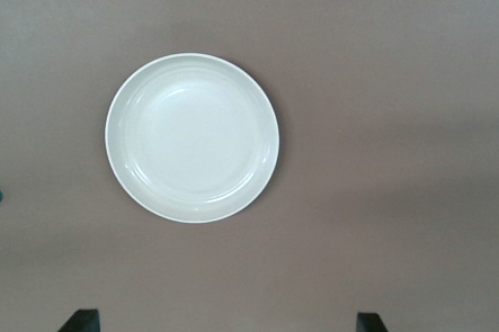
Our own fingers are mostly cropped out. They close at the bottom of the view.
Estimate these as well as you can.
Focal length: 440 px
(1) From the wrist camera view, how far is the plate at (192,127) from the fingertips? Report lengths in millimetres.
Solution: 374
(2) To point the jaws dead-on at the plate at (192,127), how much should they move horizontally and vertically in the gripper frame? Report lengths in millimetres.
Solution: left 67 and up 61
